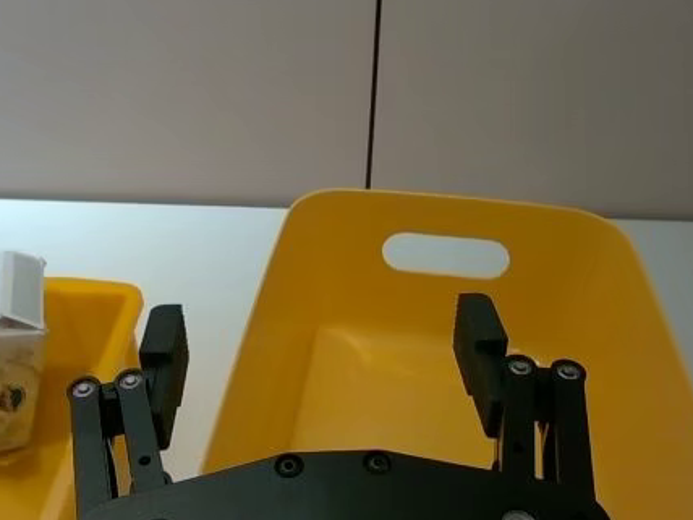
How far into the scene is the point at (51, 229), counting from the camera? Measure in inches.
21.4 inches

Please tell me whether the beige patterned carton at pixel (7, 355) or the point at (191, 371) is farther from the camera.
the point at (191, 371)

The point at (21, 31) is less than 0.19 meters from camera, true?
no

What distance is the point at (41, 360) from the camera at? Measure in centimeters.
33.8 centimeters

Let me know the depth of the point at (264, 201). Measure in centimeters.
59.9 centimeters

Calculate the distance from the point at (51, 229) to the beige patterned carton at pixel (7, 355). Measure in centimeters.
24.9 centimeters

